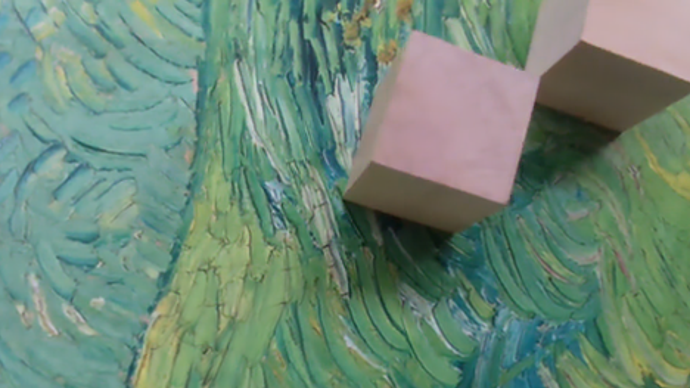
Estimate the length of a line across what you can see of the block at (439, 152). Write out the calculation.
True size ≈ 7.8 cm
Edge pixels: (417, 221), (472, 53)
Size in the image = √((472 - 417)² + (221 - 53)²) = 177 px
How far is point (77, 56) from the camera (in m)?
0.300
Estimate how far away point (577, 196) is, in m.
0.337
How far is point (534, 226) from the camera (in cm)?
33.1
